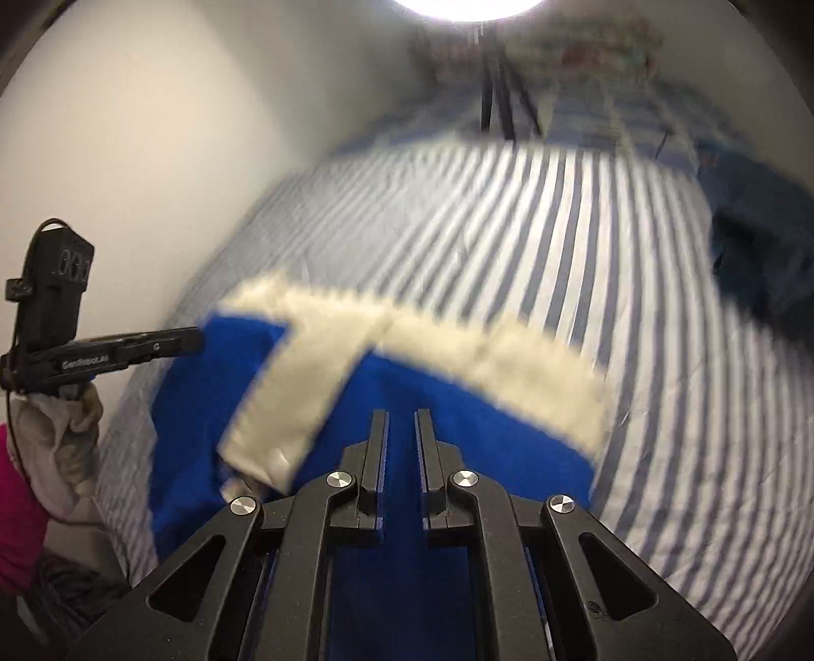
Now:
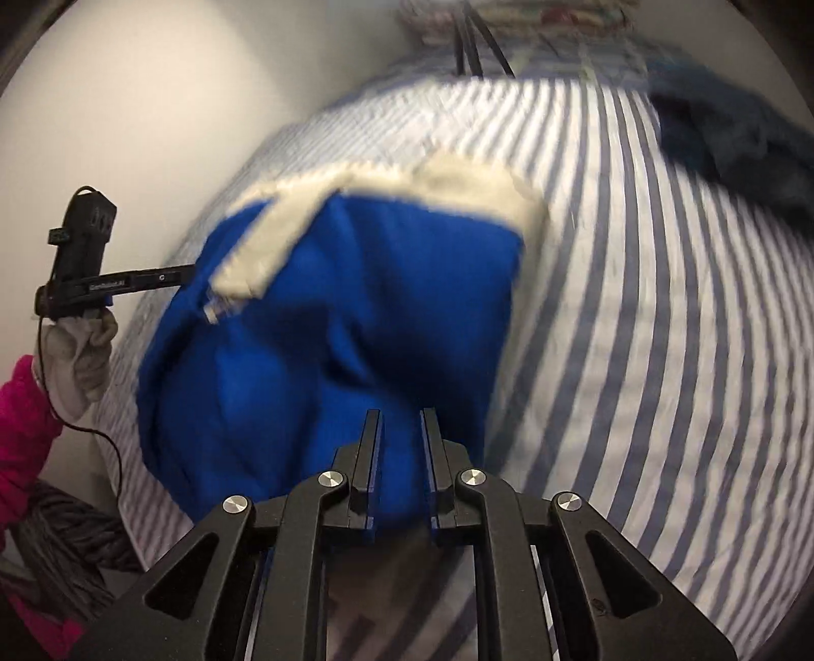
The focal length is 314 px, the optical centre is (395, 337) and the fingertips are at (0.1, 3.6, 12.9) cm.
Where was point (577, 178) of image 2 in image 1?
[632, 326]
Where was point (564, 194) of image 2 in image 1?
[619, 353]
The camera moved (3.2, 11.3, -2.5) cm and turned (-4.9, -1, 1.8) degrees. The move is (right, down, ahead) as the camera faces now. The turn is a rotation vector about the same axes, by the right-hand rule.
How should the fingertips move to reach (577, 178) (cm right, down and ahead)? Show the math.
Match in image 1: (632, 326)
Lens distortion: too large to triangulate
Depth by eye ≈ 22.0 cm
Right of the camera ≈ 16.3 cm
Down from the camera ≈ -14.3 cm
Offset = (right, down, depth) − fingertips = (16.3, -14.3, 22.0) − (0.1, 3.6, 12.9) = (16.2, -17.9, 9.1) cm
Between the fingers? no
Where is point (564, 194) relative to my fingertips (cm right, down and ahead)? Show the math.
Match in image 1: (619, 353)
Lens distortion: too large to triangulate
Depth by eye ≈ 21.5 cm
Right of the camera ≈ 14.1 cm
Down from the camera ≈ -12.0 cm
Offset = (right, down, depth) − fingertips = (14.1, -12.0, 21.5) − (0.1, 3.6, 12.9) = (14.0, -15.6, 8.6) cm
Between the fingers? no
